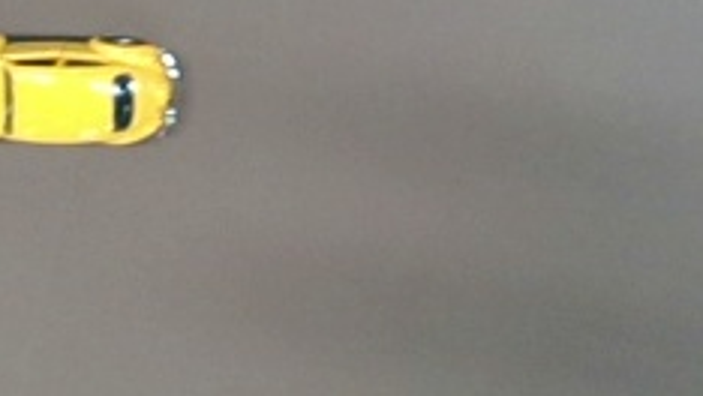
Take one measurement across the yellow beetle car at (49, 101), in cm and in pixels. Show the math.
Physical span ≈ 4.6 cm
Edges: (49, 141), (51, 36)
Apparent span = √((51 - 49)² + (141 - 36)²) = 105 px
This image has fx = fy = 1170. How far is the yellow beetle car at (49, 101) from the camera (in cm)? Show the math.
Distance = focal length · physical span / apparent span = 1170 · 4.6 / 105 = 51.3 cm
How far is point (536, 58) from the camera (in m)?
0.526
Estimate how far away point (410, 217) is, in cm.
54.5
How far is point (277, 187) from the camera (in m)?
0.541
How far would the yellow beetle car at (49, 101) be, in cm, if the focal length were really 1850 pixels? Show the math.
Distance = focal length · physical span / apparent span = 1850 · 4.6 / 105 = 81.0 cm
